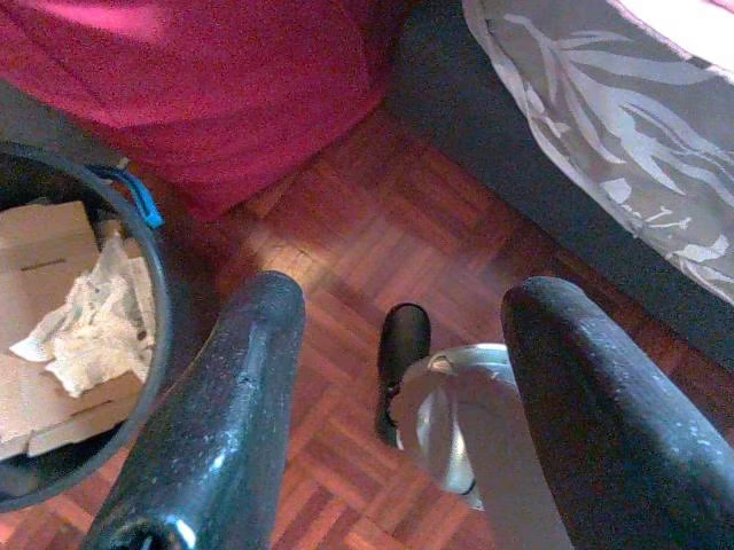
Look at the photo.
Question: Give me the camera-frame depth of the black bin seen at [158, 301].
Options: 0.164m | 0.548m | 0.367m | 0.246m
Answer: 0.367m

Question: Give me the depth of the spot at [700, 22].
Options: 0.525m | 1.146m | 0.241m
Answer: 0.241m

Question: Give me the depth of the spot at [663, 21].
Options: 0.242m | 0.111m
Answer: 0.242m

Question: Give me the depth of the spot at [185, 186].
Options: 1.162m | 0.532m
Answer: 0.532m

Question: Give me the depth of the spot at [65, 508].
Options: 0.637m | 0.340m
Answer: 0.637m

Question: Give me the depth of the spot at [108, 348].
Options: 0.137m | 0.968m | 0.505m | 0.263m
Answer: 0.505m

